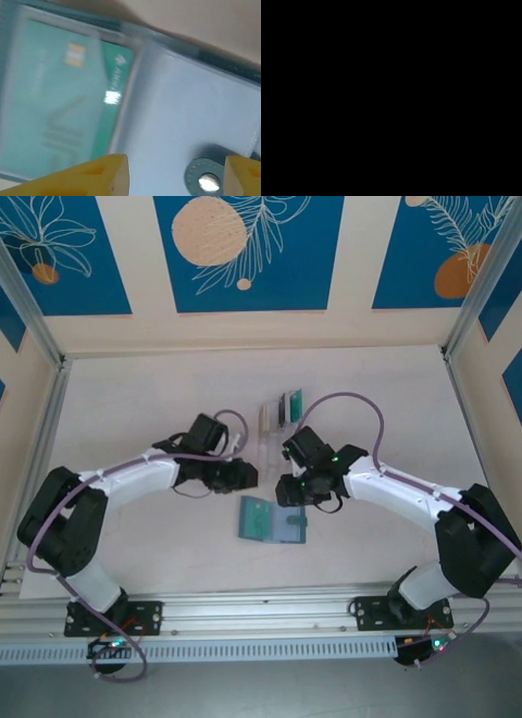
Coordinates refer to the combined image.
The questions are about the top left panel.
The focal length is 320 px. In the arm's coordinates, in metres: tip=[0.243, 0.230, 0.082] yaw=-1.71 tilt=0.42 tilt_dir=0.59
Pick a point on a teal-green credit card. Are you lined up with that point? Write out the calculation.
Teal-green credit card: pixel (60, 105)
Spot straight below the gripper: (213, 108)
Error right in the picture ≈ -0.077 m
Error up in the picture ≈ -0.004 m
Picture right, in the arm's axes = (cos(yaw), sin(yaw)) = (cos(-1.71), sin(-1.71)) = (-0.139, -0.990)
Picture up, in the arm's axes = (-sin(yaw), cos(yaw)) = (0.990, -0.139)
Move = error right × picture right + error up × picture up = -0.077 × (-0.139, -0.990) + (-0.004) × (0.990, -0.139) = (0.007, 0.077) m
Target = tip + move = (0.243, 0.230) + (0.007, 0.077) = (0.250, 0.307) m
Length of the move = √(0.007² + 0.077²) = 0.077 m
Lined up (within 0.02 m)? 0.077 ≥ 0.02, so no
